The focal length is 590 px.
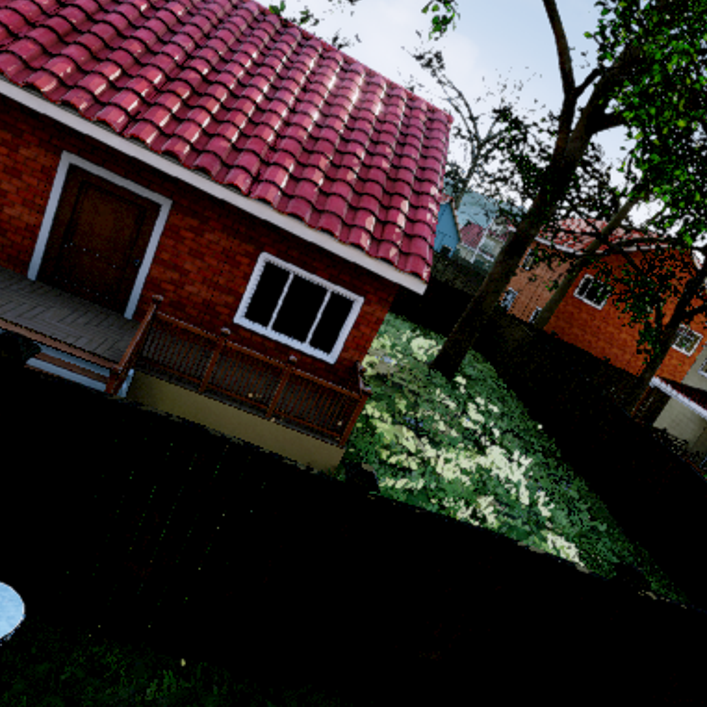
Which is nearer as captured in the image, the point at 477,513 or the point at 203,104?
the point at 203,104

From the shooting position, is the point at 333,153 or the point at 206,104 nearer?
the point at 206,104

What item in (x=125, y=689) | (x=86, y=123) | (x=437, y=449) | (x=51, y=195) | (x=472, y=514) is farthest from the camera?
(x=437, y=449)

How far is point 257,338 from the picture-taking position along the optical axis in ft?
37.3

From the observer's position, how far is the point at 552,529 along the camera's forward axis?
41.1 feet

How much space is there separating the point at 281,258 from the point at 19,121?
4.44m

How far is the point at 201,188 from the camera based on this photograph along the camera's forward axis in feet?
32.7

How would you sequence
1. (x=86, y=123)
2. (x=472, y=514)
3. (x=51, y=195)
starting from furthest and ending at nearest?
(x=472, y=514) → (x=51, y=195) → (x=86, y=123)

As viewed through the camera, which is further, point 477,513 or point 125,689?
point 477,513

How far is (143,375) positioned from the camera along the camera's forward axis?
370 inches

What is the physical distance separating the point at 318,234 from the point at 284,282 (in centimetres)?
130

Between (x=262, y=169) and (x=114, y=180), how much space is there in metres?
2.41

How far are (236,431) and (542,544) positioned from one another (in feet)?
21.8

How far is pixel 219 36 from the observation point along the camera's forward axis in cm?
1239

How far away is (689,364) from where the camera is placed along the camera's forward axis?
35471mm

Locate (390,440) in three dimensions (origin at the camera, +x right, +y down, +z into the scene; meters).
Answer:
(0.87, 1.95, 12.90)

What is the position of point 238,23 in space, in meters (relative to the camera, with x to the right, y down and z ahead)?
(-2.26, -6.69, 13.06)

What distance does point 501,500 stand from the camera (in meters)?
12.9

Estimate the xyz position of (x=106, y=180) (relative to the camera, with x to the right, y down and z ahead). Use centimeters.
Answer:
(-400, -279, 1050)

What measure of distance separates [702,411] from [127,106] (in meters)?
20.6

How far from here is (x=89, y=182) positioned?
34.5 ft

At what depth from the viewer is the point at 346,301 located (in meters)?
11.3

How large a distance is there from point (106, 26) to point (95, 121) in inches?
98.1
